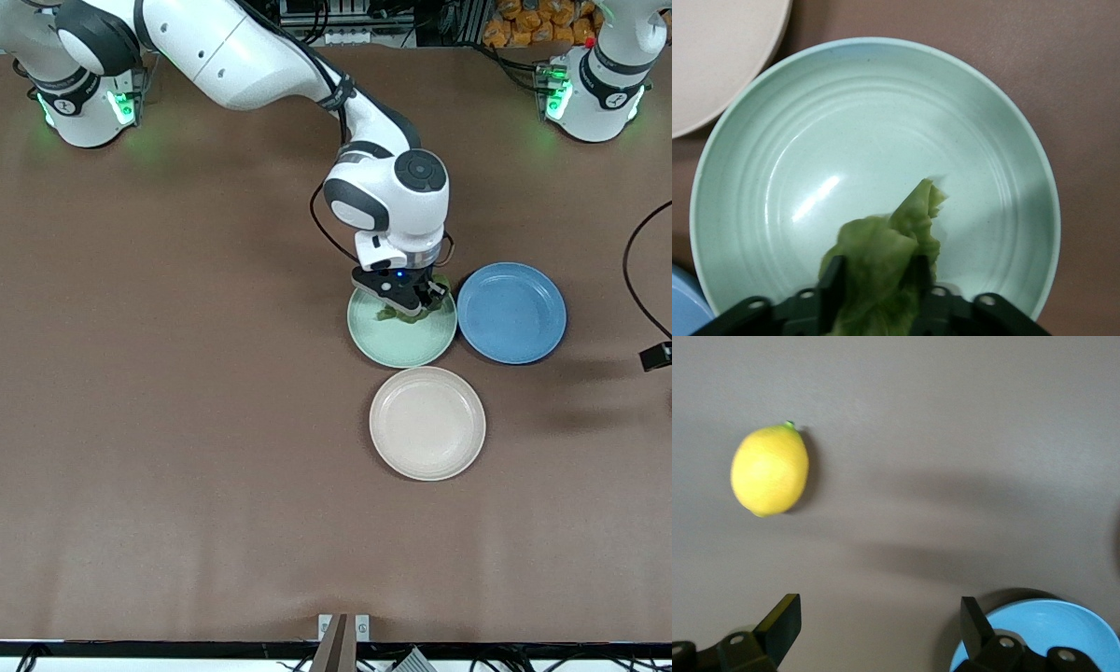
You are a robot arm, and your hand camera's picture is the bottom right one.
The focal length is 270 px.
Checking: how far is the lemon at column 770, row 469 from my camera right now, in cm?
22.5cm
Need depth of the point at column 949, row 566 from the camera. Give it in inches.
12.0in
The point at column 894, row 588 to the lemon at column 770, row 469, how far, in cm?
18.3cm
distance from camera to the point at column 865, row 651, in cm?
32.8cm
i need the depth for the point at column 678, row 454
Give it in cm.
28.0cm
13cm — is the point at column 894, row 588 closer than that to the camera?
no
